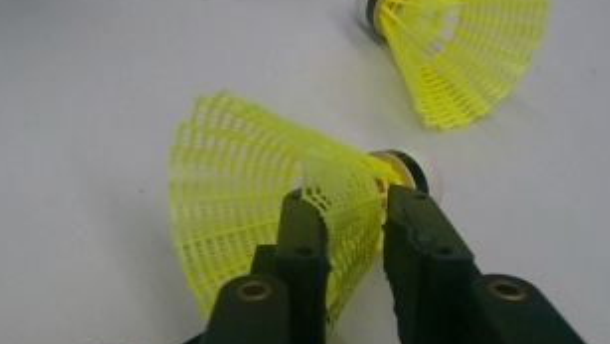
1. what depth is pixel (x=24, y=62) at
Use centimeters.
Maybe 16.0 cm.
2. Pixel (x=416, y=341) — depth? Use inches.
2.9 in.
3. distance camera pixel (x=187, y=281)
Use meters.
0.120 m.
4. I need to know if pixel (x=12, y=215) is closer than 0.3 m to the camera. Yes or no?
yes
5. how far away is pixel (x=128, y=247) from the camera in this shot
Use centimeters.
The depth is 12.5 cm.
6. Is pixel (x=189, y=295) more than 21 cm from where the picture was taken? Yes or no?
no
